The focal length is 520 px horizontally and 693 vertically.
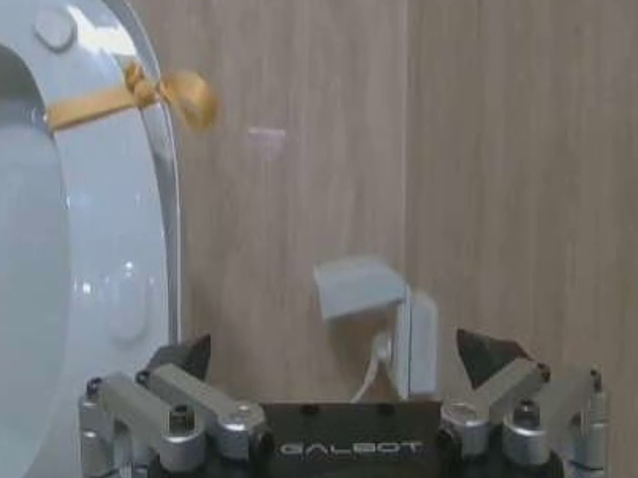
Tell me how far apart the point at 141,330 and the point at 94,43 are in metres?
0.204

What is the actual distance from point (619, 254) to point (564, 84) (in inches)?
5.27

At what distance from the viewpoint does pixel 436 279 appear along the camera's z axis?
2.424 ft

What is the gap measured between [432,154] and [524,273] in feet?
0.918

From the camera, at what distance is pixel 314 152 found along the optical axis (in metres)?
0.775

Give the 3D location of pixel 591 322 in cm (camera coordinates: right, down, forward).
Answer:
(23.2, 5.2, 43.7)

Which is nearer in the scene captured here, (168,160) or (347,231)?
(168,160)

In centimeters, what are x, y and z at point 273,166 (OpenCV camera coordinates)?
(-6.9, -8.3, 76.9)

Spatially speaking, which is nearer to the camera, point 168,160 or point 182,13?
point 168,160

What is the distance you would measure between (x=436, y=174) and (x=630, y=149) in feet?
1.325

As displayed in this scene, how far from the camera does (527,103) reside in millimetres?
533

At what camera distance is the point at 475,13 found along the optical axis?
656 mm

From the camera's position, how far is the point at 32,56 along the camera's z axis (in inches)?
17.66

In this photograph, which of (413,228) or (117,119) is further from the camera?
(413,228)

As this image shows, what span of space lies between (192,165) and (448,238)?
38.3 cm

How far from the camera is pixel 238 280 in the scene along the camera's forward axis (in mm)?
765

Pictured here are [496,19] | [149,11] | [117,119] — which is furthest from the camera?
[149,11]

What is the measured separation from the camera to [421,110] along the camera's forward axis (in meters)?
0.791

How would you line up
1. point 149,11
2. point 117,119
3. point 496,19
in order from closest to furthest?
point 117,119 < point 496,19 < point 149,11

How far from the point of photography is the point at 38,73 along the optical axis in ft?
1.460

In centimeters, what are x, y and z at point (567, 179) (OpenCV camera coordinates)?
(22.9, -4.2, 46.8)

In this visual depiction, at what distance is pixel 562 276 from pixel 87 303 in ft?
1.362

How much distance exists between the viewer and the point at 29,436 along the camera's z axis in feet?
1.521
